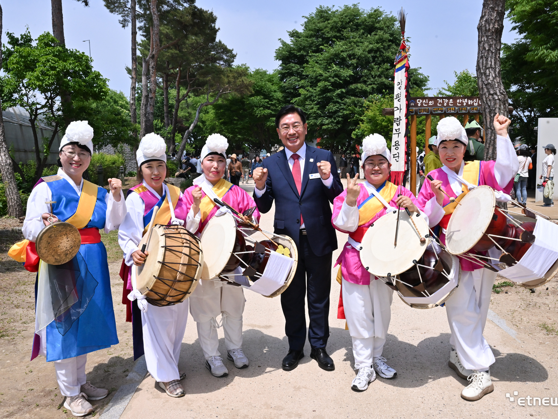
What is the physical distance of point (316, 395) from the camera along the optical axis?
11.0 ft

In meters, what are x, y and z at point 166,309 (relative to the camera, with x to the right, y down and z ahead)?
(-0.87, 0.76, 3.41)

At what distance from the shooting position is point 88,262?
3284 mm

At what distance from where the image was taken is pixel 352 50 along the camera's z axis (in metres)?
30.0

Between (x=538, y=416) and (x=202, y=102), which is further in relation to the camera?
(x=202, y=102)

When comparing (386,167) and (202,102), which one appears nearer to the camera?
(386,167)

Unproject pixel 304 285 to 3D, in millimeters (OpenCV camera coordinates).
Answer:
(226, 677, 3906)

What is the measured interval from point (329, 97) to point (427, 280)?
1120 inches

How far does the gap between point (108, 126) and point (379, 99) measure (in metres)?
17.7

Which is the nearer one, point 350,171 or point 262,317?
point 262,317

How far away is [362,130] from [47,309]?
25885 mm

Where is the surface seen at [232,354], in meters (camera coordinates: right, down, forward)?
(-0.42, 1.29, 3.93)

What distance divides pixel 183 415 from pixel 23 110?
66.4 feet

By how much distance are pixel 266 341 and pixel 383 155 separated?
220cm

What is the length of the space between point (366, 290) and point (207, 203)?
149 cm

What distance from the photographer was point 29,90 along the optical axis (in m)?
12.5

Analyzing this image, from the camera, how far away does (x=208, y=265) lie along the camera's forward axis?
334cm

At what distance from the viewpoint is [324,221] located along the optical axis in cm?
376

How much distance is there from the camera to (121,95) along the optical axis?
63.9m

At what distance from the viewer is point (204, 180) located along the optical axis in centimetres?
380

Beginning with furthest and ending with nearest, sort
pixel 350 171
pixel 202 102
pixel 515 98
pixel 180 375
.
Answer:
1. pixel 202 102
2. pixel 350 171
3. pixel 515 98
4. pixel 180 375

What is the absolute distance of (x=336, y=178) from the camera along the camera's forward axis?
382cm

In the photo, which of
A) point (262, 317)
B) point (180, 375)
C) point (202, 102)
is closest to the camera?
point (180, 375)
